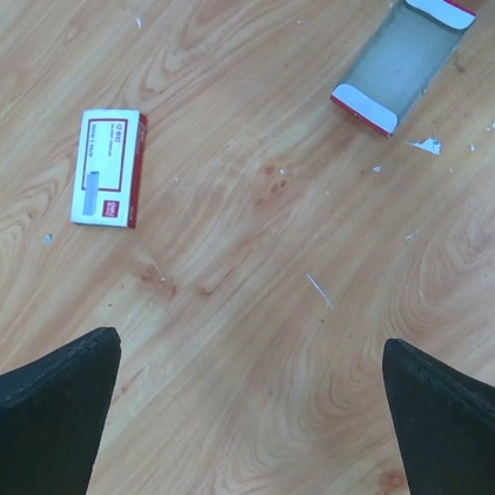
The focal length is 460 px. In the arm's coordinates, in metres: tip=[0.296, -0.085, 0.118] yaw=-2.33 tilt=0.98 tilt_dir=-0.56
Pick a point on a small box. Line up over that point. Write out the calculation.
Small box: pixel (111, 141)
Spot straight below the gripper: (305, 335)
Gap right in the image ≈ -0.112 m
Gap up in the image ≈ 0.110 m
Image right, in the arm's axes = (cos(yaw), sin(yaw)) = (cos(-2.33), sin(-2.33)) = (-0.688, -0.725)
Image up, in the arm's axes = (-sin(yaw), cos(yaw)) = (0.725, -0.688)
Move = gap right × image right + gap up × image up = -0.112 × (-0.688, -0.725) + 0.110 × (0.725, -0.688) = (0.157, 0.006) m
Goal = tip + move = (0.296, -0.085) + (0.157, 0.006) = (0.453, -0.079) m
Distance to move = √(0.157² + 0.006²) = 0.157 m
Already lined up (within 0.02 m)? 0.157 ≥ 0.02, so no
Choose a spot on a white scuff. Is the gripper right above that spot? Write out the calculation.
White scuff: pixel (433, 146)
Spot straight below the gripper: (305, 335)
Gap right in the image ≈ 0.066 m
Gap up in the image ≈ 0.099 m
Image right, in the arm's axes = (cos(yaw), sin(yaw)) = (cos(-2.33), sin(-2.33)) = (-0.688, -0.725)
Image up, in the arm's axes = (-sin(yaw), cos(yaw)) = (0.725, -0.688)
Move = gap right × image right + gap up × image up = 0.066 × (-0.688, -0.725) + 0.099 × (0.725, -0.688) = (0.026, -0.116) m
Goal = tip + move = (0.296, -0.085) + (0.026, -0.116) = (0.322, -0.201) m
Distance to move = √(0.026² + (-0.116)²) = 0.119 m
Lined up (within 0.02 m)? 0.119 ≥ 0.02, so no
